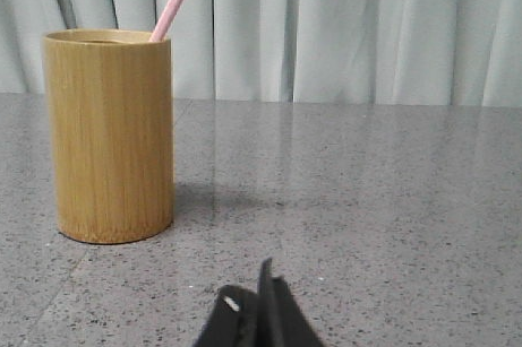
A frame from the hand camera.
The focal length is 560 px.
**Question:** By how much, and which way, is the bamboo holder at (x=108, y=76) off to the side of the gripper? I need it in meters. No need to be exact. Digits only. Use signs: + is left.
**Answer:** 0.08

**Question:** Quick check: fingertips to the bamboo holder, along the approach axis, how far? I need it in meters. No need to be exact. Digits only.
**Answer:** 0.23

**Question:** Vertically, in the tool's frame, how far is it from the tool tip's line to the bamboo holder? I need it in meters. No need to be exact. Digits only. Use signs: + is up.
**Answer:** 0.01

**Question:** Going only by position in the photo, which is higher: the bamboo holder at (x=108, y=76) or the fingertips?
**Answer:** the bamboo holder at (x=108, y=76)

